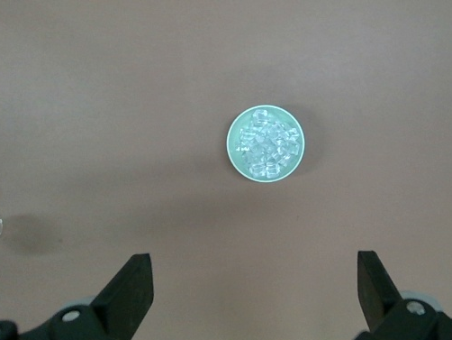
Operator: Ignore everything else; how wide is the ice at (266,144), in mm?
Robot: 107 mm
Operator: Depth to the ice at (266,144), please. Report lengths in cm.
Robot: 61.9 cm
